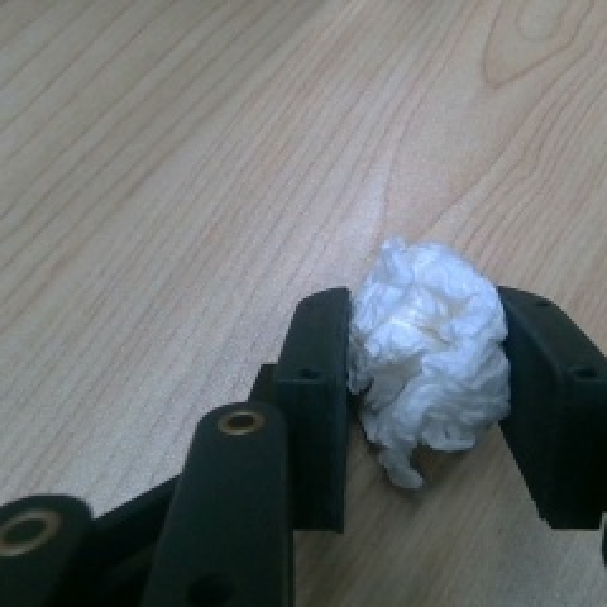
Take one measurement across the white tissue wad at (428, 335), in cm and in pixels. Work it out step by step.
True size ~ 3.3 cm
Edge pixels: (428, 244), (428, 446)
Apparent size = 446 - 244 = 202 px
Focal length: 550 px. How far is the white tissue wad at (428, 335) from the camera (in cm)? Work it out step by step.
Distance from the camera = focal length * true size / apparent size = 550 * 3.3 / 202 = 9.0 cm
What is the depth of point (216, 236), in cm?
12.2
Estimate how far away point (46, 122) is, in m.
0.13
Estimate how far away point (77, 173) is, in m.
0.12
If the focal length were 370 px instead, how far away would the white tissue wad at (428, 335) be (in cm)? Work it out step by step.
Distance from the camera = focal length * true size / apparent size = 370 * 3.3 / 202 = 6.0 cm
